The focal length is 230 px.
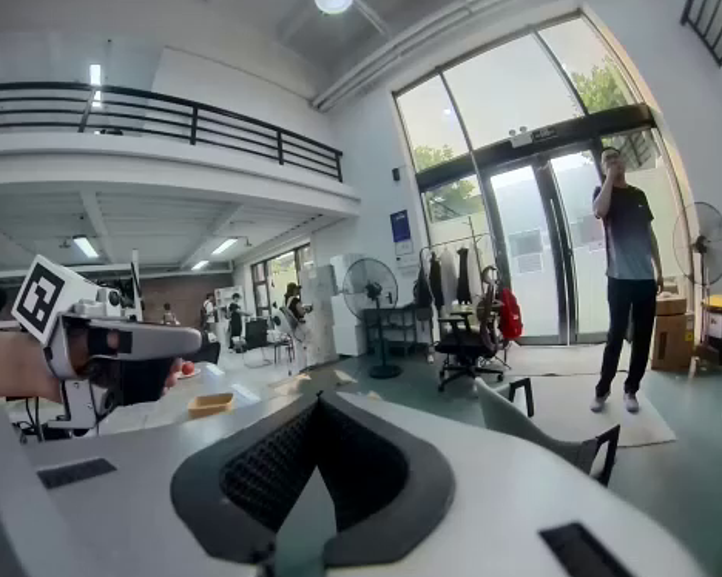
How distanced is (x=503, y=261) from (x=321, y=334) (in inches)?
119.17

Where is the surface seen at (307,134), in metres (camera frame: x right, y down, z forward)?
(-0.829, -2.615, 3.460)

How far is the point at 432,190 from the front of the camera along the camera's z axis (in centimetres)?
336.6

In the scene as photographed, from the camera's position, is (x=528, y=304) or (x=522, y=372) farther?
(x=528, y=304)

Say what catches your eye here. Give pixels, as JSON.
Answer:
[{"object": "container", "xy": [210, 404]}]

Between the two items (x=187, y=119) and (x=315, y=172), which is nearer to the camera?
(x=187, y=119)

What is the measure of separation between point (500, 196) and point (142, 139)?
4203 mm

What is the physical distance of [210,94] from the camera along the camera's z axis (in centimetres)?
214.9

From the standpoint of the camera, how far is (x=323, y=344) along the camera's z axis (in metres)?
4.075

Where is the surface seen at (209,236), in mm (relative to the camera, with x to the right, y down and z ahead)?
(-2801, -962, 3729)

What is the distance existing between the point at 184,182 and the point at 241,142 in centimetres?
111.9

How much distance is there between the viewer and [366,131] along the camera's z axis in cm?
359.0

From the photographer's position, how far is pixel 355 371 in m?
3.081

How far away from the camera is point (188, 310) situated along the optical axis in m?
4.736

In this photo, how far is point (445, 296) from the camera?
9.935 ft

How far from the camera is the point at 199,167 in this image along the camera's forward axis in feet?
6.450

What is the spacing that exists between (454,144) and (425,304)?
2.351 metres

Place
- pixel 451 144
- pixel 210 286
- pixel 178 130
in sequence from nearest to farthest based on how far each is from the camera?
pixel 178 130, pixel 451 144, pixel 210 286
